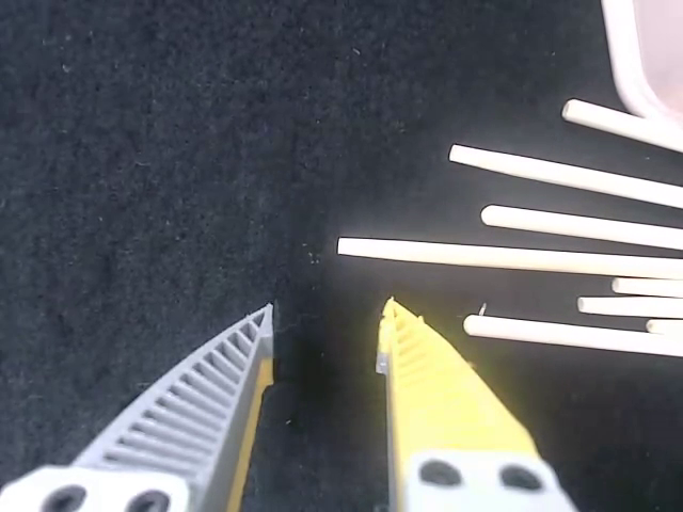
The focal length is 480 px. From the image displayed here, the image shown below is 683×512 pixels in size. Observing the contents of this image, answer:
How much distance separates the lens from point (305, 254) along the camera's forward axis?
0.14m

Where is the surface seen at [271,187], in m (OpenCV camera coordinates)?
(-0.016, -0.018, 0.137)

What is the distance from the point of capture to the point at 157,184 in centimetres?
13.6

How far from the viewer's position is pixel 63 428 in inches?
5.15

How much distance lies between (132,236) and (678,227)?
154mm

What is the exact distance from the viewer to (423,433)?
84 millimetres

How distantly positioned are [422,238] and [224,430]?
0.07 meters

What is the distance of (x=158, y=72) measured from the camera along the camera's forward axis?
13.8cm

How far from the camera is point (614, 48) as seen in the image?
14.1 cm

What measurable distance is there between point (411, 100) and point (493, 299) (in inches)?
2.41

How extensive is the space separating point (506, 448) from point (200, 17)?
0.13 meters

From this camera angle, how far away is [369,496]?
0.13 metres

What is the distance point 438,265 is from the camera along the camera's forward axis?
137mm

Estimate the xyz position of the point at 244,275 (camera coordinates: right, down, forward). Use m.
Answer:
(-0.024, 0.007, 0.135)

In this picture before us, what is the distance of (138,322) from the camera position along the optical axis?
0.437 ft

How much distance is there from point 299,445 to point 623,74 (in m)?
0.14

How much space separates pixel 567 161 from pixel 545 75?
0.03m

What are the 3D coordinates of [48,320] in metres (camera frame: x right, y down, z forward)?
(-0.076, 0.019, 0.132)
